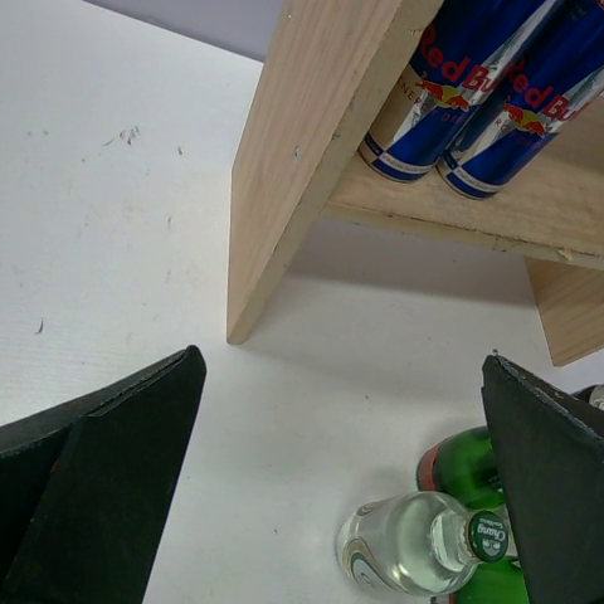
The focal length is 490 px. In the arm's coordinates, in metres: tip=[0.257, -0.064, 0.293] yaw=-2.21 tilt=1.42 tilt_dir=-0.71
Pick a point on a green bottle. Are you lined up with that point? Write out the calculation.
Green bottle: pixel (458, 466)
Going straight down, the gripper lands at: (197, 497)
Gap right in the picture ≈ 0.186 m
Gap up in the picture ≈ 0.028 m
Picture right, in the arm's axes = (cos(yaw), sin(yaw)) = (cos(-2.21), sin(-2.21)) = (-0.597, -0.803)
Picture up, in the arm's axes = (-sin(yaw), cos(yaw)) = (0.803, -0.597)
Move = gap right * picture right + gap up * picture up = 0.186 * (-0.597, -0.803) + 0.028 * (0.803, -0.597) = (-0.089, -0.166) m
New position = tip + move = (0.257, -0.064) + (-0.089, -0.166) = (0.168, -0.230) m
Length of the move = sqrt((-0.089)^2 + (-0.166)^2) = 0.188 m
Lined up (within 0.02 m)? 0.188 >= 0.02, so no
